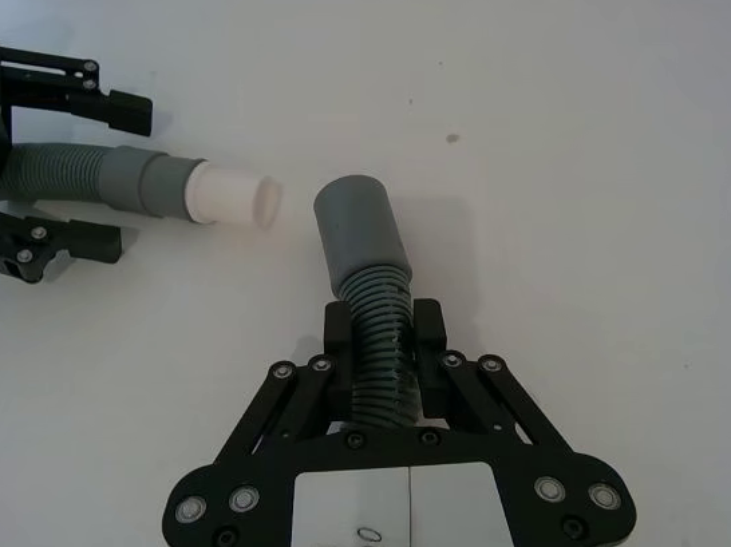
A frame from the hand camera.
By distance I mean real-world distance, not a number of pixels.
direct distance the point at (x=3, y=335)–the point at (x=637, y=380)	23 centimetres.
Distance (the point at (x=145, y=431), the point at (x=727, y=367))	19 centimetres.
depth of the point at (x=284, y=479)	11 centimetres.
